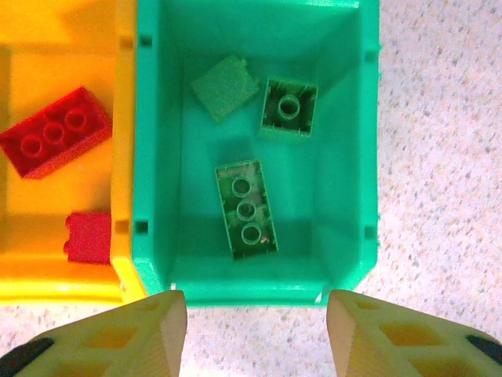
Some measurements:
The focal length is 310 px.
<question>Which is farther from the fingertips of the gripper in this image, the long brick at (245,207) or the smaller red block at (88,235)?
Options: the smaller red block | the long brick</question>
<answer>the smaller red block</answer>
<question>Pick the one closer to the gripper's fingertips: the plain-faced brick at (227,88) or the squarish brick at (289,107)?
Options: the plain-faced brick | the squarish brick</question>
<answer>the squarish brick</answer>
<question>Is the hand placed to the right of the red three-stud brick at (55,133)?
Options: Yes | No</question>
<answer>Yes</answer>
